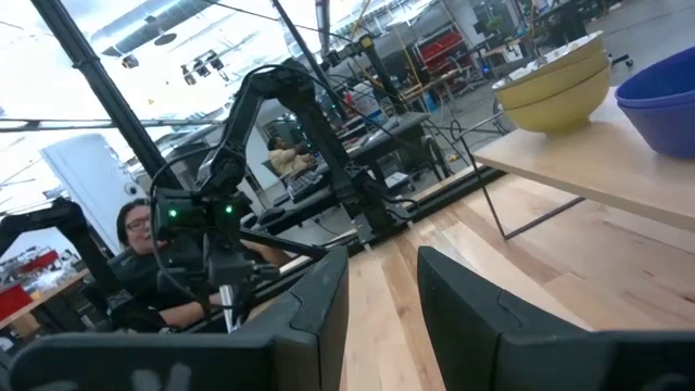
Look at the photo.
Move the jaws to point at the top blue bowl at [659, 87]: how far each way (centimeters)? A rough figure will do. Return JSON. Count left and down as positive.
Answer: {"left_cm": -25, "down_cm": -4}
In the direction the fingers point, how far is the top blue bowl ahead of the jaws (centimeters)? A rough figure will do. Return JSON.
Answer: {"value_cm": 21}
